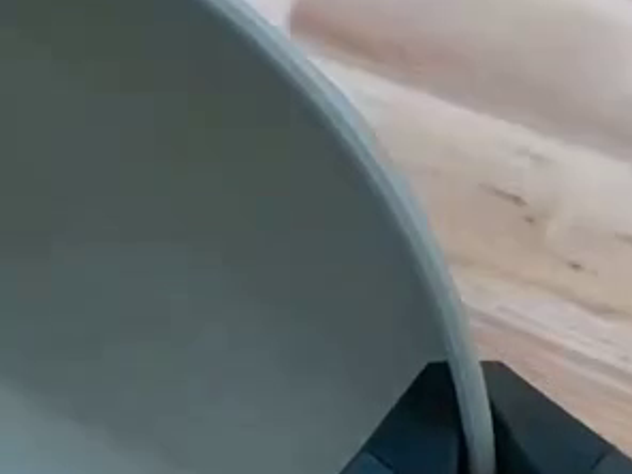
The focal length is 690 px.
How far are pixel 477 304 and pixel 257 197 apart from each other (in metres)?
0.124

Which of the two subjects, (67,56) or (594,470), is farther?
(67,56)

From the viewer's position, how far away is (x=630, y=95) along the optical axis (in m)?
0.191

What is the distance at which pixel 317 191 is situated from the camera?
103mm

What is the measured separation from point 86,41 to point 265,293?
4.6 cm

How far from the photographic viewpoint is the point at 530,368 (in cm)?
21.1

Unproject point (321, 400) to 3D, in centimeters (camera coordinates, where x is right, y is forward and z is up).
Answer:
(0.1, 11.4, -2.7)

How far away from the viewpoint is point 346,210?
0.101 meters

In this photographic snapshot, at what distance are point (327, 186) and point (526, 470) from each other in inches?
1.94

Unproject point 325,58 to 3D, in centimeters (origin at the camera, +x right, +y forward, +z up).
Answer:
(0.4, 21.7, 5.4)

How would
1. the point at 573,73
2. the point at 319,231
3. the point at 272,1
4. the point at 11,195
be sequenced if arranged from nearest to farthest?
1. the point at 319,231
2. the point at 11,195
3. the point at 573,73
4. the point at 272,1

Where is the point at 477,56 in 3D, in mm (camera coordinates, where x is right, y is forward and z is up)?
(48, 203, 53)

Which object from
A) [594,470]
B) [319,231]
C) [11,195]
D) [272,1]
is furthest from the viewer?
[272,1]

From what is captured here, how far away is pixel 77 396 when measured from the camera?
0.133m

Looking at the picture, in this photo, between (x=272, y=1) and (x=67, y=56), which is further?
(x=272, y=1)

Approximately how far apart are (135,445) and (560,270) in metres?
0.133

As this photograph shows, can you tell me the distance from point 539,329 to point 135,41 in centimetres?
15.1

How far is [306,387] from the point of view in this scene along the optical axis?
0.376 feet

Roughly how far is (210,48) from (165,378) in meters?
0.059

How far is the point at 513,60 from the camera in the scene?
0.656 feet

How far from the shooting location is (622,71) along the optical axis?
191mm

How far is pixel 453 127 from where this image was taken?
208 mm

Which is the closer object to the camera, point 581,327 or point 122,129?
point 122,129
